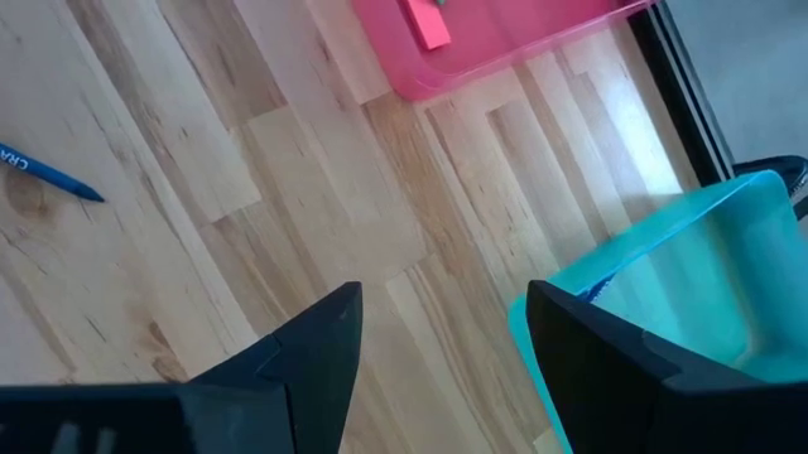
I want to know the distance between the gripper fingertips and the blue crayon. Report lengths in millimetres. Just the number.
259
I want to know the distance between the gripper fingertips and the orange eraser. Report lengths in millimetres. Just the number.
262
